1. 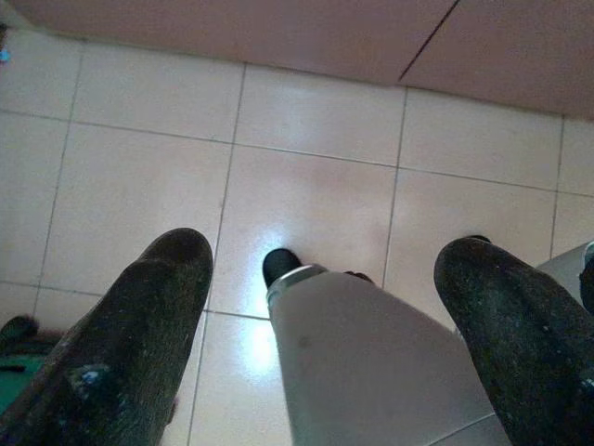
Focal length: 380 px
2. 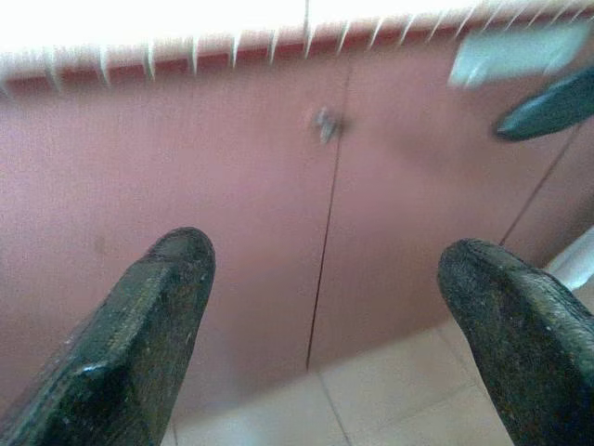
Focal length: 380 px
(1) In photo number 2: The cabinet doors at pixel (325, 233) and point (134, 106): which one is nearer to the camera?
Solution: Point (134, 106).
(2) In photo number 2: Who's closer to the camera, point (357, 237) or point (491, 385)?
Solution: Point (491, 385).
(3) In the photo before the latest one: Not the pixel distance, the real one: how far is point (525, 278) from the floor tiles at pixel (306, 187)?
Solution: Approx. 57.9 cm.
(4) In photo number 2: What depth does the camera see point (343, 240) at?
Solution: Approx. 46.3 cm.
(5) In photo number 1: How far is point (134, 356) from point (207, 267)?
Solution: Approx. 4.1 cm.
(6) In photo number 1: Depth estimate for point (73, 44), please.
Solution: Approx. 64.1 cm.
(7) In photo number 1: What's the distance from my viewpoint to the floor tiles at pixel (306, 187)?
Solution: Approx. 64.7 cm.
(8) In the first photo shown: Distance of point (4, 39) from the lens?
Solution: Approx. 62.5 cm.
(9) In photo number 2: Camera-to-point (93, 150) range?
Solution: Approx. 26.0 cm.
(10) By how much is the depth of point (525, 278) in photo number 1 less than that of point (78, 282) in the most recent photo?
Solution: 27.2 cm.
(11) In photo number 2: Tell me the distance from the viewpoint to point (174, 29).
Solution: Approx. 17.5 cm.
